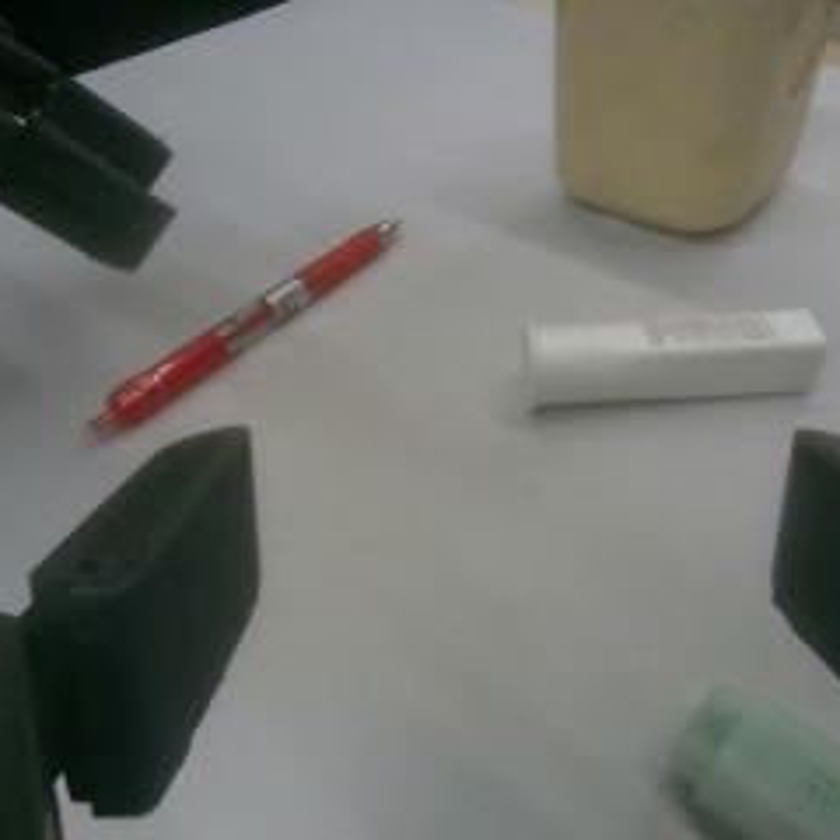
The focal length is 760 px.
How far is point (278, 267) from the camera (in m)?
0.311
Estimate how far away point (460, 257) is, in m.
0.306
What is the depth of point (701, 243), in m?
0.302
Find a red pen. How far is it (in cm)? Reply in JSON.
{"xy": [141, 393], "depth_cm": 24.6}
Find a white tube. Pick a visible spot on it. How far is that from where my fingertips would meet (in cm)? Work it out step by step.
Where the fingertips would meet: at (506, 464), depth: about 11.2 cm
White tube: at (680, 358), depth: about 22.5 cm
Ahead = object depth - fingertip depth = 22.5 - 11.2 = 11.3 cm
Right of the fingertips: about 6.0 cm
Down from the fingertips: about -2.5 cm
Total distance = sqrt(ahead^2 + right^2 + down^2) = sqrt(11.3^2 + 6.0^2 + (-2.5)^2) = 13.0 cm
